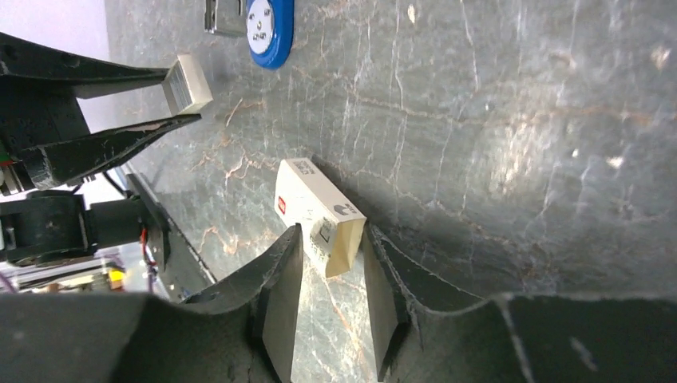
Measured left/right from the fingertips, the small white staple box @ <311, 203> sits 0.9 cm to the left.
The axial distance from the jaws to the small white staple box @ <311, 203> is 0.9 cm.
